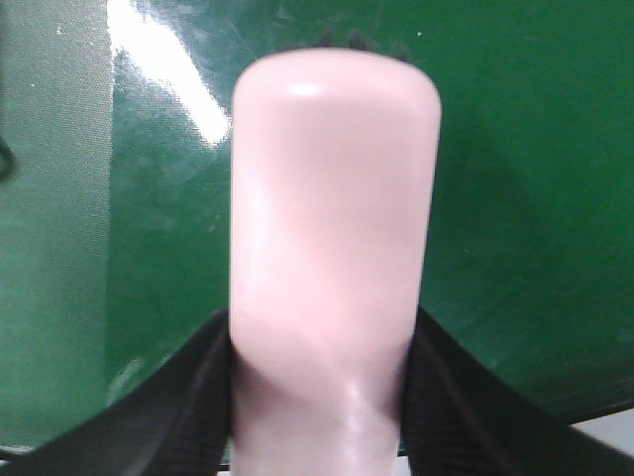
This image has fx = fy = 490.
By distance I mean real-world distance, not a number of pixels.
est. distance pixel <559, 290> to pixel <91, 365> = 25.2 cm
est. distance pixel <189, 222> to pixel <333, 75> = 17.8 cm
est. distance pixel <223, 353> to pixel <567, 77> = 20.6 cm
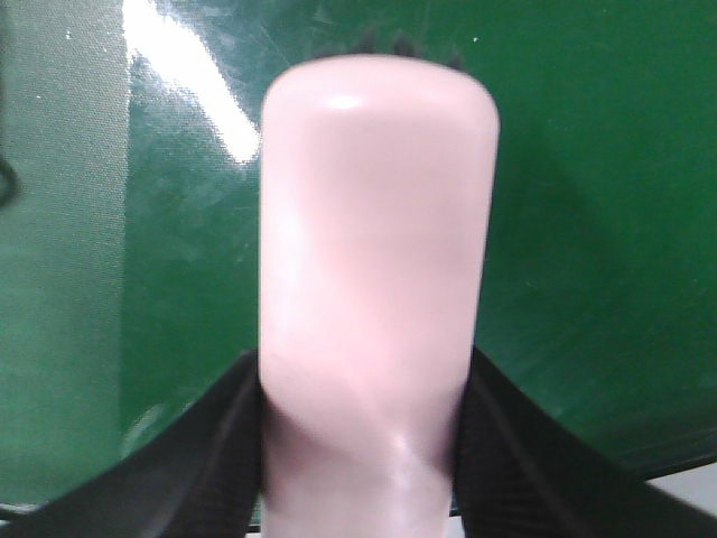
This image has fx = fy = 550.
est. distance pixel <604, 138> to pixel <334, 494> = 19.2 cm
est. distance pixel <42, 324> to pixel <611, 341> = 26.4 cm
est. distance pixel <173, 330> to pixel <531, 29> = 20.4 cm
